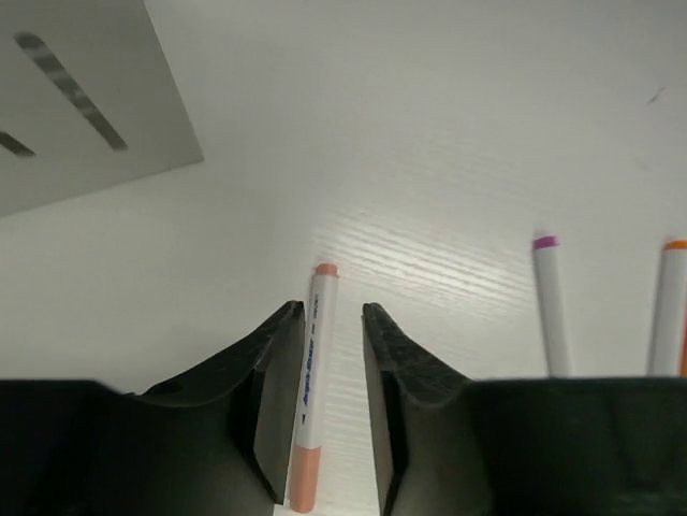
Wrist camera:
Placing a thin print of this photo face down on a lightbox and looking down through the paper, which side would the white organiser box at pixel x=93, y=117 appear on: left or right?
right

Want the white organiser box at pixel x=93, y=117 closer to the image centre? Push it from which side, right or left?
left

